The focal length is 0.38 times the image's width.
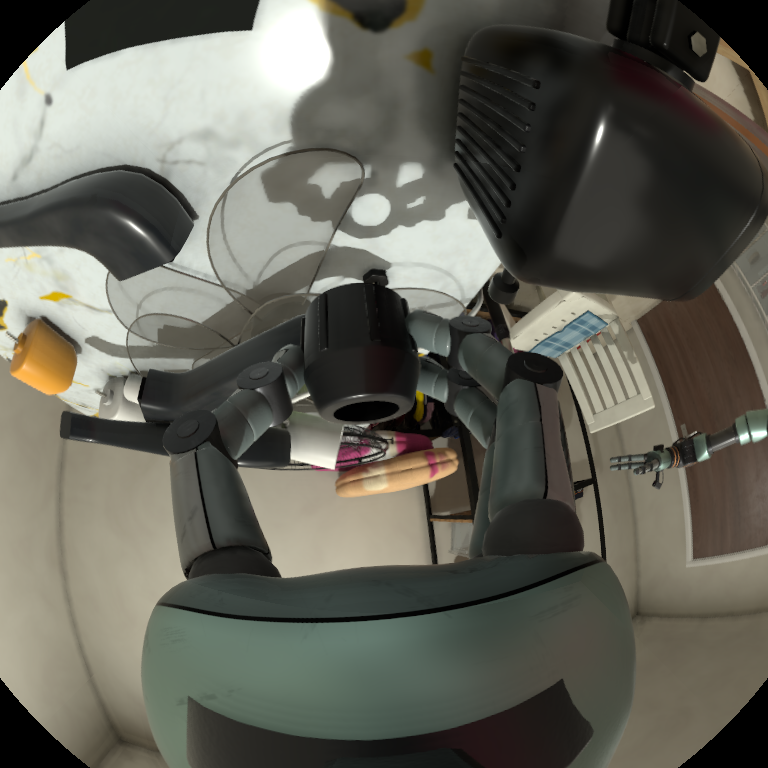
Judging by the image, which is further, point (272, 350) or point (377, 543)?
point (377, 543)

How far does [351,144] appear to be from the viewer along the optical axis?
0.131 metres

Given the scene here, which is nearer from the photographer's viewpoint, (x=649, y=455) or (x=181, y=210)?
(x=181, y=210)

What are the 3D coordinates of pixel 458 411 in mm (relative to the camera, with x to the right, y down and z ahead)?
(29, 11, 111)

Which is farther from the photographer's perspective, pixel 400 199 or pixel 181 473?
pixel 400 199

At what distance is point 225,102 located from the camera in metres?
0.087

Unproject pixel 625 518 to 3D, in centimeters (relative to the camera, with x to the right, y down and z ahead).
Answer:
(201.5, 112.2, 165.6)

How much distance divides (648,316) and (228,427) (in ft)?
8.854

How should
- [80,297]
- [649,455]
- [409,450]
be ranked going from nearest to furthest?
1. [80,297]
2. [649,455]
3. [409,450]

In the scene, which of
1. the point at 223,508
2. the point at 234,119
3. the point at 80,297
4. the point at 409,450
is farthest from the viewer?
the point at 409,450

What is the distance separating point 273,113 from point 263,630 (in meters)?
0.200

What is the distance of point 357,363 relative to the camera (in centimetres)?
10.0

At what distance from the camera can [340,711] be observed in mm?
14

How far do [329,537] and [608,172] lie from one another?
136.9 centimetres

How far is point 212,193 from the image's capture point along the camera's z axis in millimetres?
141

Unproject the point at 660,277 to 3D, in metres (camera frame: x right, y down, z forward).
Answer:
(0.126, -0.049, 0.084)

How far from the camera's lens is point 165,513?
970 millimetres

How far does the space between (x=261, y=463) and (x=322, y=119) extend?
11.21 inches

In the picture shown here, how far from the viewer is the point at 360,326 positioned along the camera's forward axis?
0.104m

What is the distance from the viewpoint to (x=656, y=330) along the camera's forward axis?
1.543 m

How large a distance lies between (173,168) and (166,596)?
0.214 meters

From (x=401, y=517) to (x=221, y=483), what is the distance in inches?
53.88

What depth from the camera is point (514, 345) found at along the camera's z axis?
105.2 centimetres
